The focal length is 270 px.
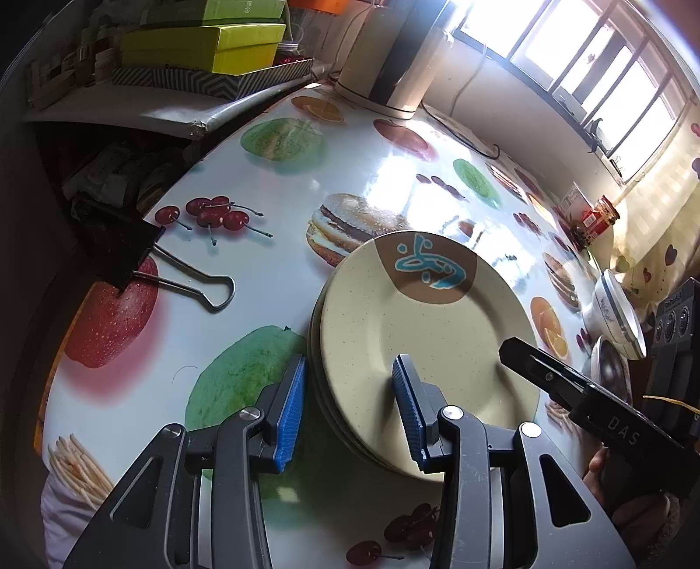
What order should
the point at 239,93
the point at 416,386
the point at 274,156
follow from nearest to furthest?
the point at 416,386
the point at 274,156
the point at 239,93

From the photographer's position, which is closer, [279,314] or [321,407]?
[321,407]

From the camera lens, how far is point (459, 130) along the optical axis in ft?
1.51

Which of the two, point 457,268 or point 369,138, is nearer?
point 457,268

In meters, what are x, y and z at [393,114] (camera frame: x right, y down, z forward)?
(0.070, -0.276, 0.344)

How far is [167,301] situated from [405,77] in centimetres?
39.8

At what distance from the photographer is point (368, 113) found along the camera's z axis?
327mm

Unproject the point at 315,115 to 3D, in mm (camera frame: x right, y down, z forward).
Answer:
(-39, -214, 269)

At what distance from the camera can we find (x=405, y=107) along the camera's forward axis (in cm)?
34.1

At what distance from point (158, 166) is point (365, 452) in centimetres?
62.7

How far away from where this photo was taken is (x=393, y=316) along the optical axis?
0.14 m

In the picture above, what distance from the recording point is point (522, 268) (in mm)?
259

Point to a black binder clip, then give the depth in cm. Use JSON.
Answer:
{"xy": [131, 258], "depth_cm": 12.4}

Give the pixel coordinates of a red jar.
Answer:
(599,216)

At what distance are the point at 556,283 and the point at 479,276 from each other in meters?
0.23

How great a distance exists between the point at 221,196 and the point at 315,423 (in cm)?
16.1

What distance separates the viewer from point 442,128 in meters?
0.41

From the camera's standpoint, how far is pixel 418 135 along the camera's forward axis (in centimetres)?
33.9

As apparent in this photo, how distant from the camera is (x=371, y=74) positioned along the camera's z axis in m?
0.29
